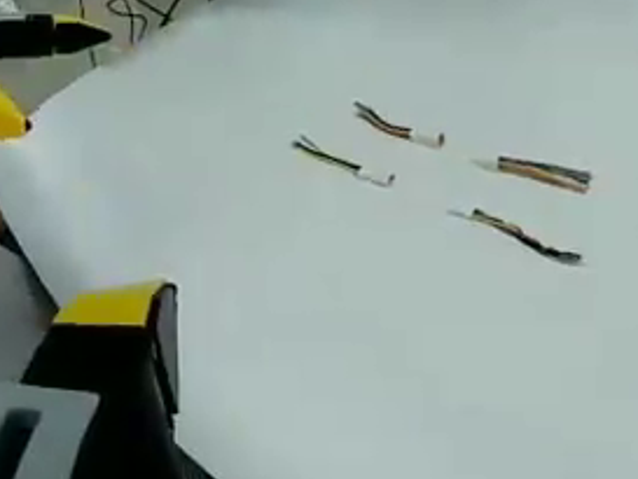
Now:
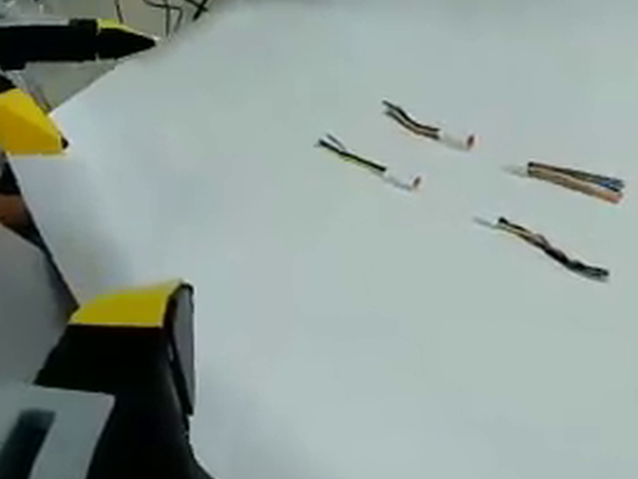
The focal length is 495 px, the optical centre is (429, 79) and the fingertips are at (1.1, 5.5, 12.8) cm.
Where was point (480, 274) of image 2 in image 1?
[455, 265]
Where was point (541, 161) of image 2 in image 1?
[512, 156]
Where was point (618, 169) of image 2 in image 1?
[585, 161]
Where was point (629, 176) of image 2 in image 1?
[596, 168]
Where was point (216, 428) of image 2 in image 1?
[203, 425]
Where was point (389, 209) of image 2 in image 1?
[364, 205]
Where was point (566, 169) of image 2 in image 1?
[536, 163]
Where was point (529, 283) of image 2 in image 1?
[504, 273]
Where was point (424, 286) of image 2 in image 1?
[403, 277]
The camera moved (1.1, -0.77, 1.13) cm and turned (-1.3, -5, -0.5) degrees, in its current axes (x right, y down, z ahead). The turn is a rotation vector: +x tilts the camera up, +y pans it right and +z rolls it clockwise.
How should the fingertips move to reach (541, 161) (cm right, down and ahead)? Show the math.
Same point in image 1: (512, 156)
Lens distortion: too large to triangulate
Depth by eye: about 33.8 cm
Right of the camera: about 7.9 cm
Down from the camera: about 5.7 cm
From the fingertips = (right, down, depth) - fingertips = (7.9, 5.7, 33.8) - (1.1, 5.5, 12.8) = (6.8, 0.2, 21.0) cm
If I closed now, would that point be between the fingertips? no
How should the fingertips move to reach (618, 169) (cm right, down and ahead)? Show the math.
Same point in image 1: (585, 161)
Lens distortion: too large to triangulate
Depth by eye: about 31.7 cm
Right of the camera: about 12.9 cm
Down from the camera: about 6.1 cm
From the fingertips = (right, down, depth) - fingertips = (12.9, 6.1, 31.7) - (1.1, 5.5, 12.8) = (11.8, 0.6, 18.9) cm
If I closed now, would that point be between the fingertips? no
